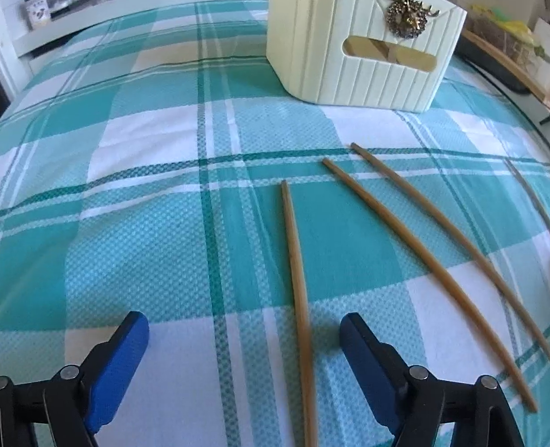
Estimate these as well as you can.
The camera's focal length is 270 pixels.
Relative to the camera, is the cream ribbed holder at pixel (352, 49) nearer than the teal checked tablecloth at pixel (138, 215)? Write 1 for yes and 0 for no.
0

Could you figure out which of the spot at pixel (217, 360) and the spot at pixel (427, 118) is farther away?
spot at pixel (427, 118)

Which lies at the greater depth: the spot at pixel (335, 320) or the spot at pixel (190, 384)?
spot at pixel (335, 320)

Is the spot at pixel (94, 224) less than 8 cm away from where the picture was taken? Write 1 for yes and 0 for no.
0

